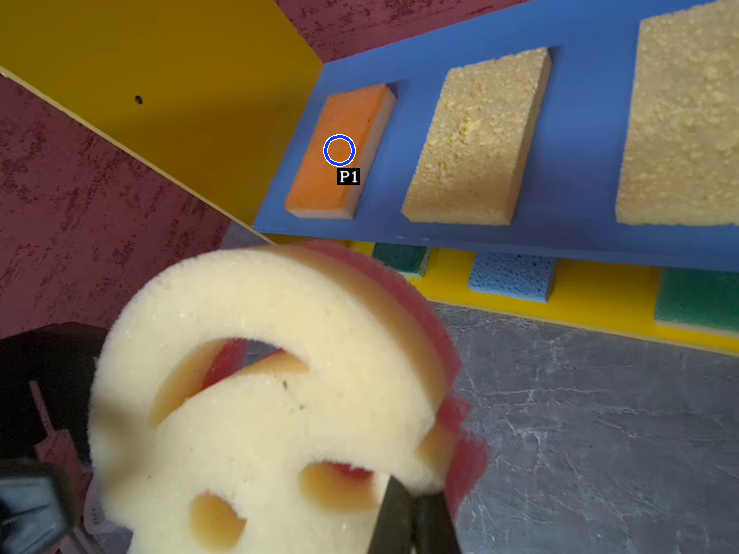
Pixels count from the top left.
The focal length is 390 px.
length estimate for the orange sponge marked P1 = 5 in.
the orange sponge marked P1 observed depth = 13 in.
